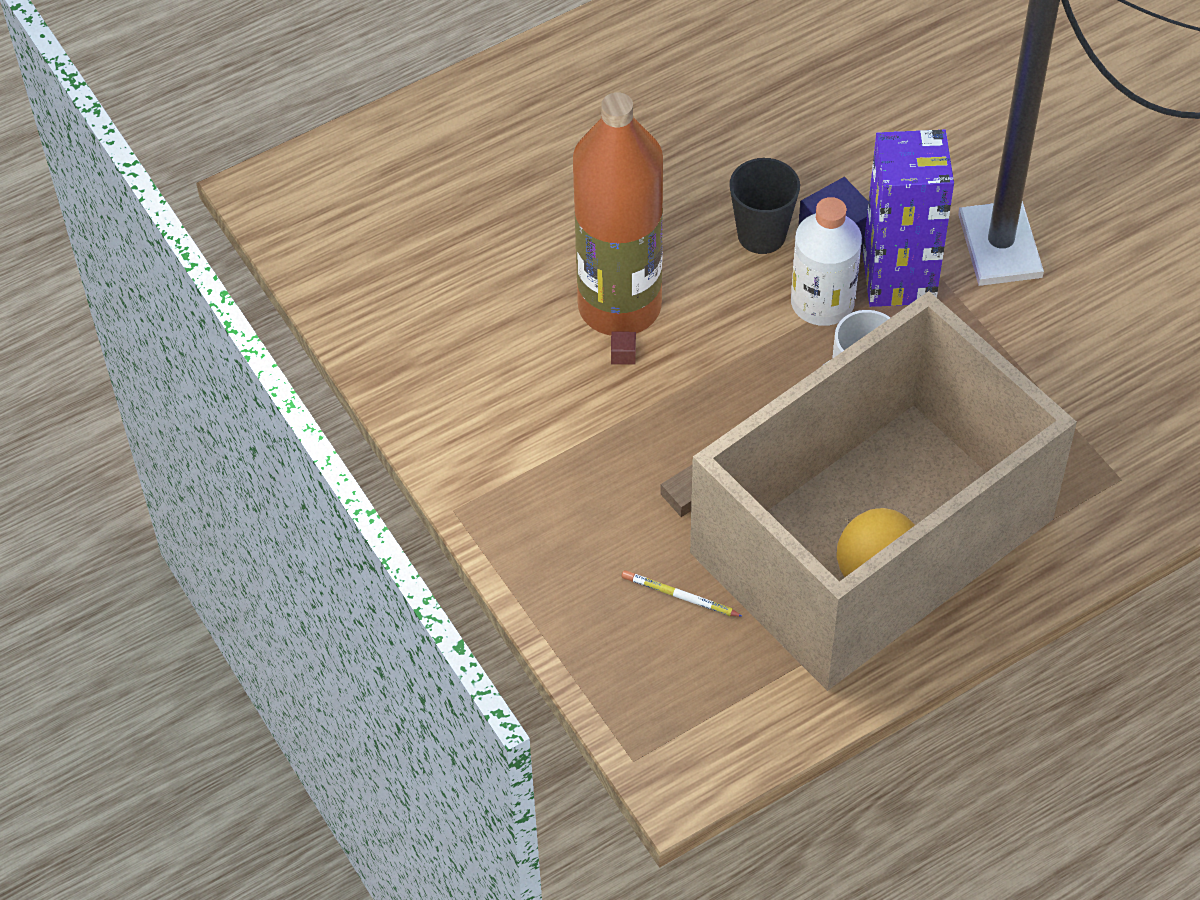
The spot at (432, 245) — depth in feet?
=> 9.2 feet.
What distance is the spot at (869, 269) from the camera at in feet?
=> 8.9 feet.
How far from the camera would you say the pen located at (679, 593) is in feet?
=> 8.3 feet.
What's the spatial distance between the cube located at (623, 348) and the bottle located at (826, 264) in feet?
=> 0.7 feet.
Could you estimate how far the bottle located at (826, 264) is from the camera in feet?
=> 8.7 feet.
What's the range from the camera to the cube located at (623, 348) in feet?
=> 8.8 feet.
Tell me if the spot at (888, 376) is nearer to the camera than 6 feet. Yes or no?
=> No.
distance the box located at (907, 216) and the pen located at (679, 593)
[feet]
=> 1.5 feet.
